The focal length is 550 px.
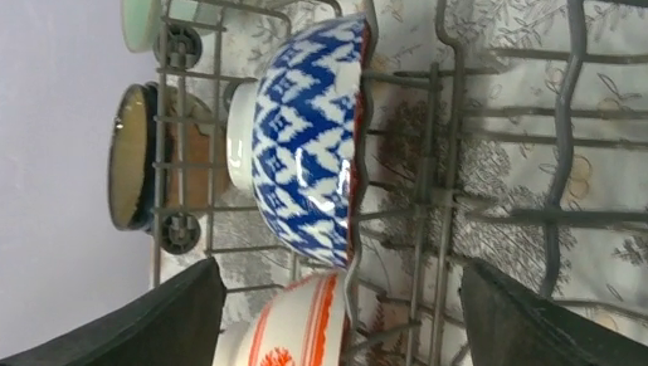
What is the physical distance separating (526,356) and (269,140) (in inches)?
5.38

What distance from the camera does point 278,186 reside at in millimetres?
210

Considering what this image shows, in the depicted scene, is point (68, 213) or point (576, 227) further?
point (68, 213)

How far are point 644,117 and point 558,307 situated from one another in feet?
0.369

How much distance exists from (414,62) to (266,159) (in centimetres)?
11.3

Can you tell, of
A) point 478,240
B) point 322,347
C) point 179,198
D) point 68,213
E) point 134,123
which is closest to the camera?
point 322,347

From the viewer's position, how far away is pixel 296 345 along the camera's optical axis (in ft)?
0.718

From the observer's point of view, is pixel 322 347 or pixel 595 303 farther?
pixel 322 347

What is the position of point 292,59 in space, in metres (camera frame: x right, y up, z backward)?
(-0.012, 0.047, -0.212)

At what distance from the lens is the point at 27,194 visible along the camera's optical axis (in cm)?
66.3

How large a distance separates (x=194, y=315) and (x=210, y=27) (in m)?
0.264

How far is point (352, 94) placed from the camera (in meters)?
0.195

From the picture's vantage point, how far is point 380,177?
0.306 m

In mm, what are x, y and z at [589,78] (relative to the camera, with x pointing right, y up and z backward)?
(99, 39, -199)

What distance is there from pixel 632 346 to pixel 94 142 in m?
0.699

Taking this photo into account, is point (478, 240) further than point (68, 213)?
No

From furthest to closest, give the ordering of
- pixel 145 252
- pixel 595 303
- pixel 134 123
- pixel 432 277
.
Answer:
pixel 145 252 > pixel 134 123 > pixel 432 277 > pixel 595 303

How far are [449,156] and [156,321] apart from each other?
184 mm

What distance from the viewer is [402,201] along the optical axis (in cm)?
29.0

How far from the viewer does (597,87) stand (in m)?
0.197

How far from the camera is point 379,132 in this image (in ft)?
0.977

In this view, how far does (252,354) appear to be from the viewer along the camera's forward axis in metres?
0.233

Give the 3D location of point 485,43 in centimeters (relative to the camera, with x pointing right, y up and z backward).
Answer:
(7.2, 6.2, -24.3)
